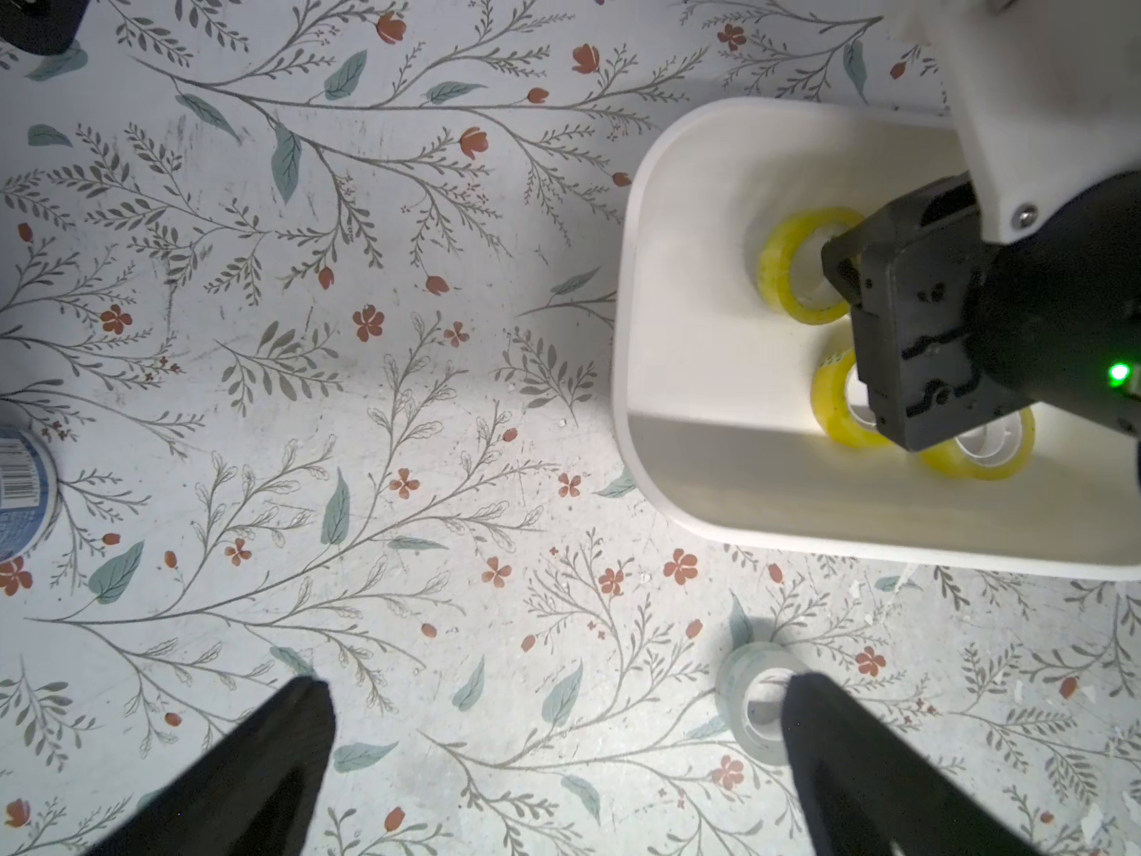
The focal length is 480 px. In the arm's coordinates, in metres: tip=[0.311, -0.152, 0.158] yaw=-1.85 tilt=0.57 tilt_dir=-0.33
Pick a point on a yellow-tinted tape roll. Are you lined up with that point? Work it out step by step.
Yellow-tinted tape roll: pixel (840, 426)
Spot straight below the gripper: (541, 564)
Error right in the picture ≈ 0.145 m
Error up in the picture ≈ 0.063 m
Picture right, in the arm's axes = (cos(yaw), sin(yaw)) = (cos(-1.85), sin(-1.85)) = (-0.276, -0.961)
Picture up, in the arm's axes = (-sin(yaw), cos(yaw)) = (0.961, -0.276)
Move = error right × picture right + error up × picture up = 0.145 × (-0.276, -0.961) + 0.063 × (0.961, -0.276) = (0.021, -0.157) m
New position = tip + move = (0.311, -0.152) + (0.021, -0.157) = (0.332, -0.309) m
Length of the move = √(0.021² + (-0.157)²) = 0.158 m
Lined up (within 0.02 m)? 0.158 ≥ 0.02, so no
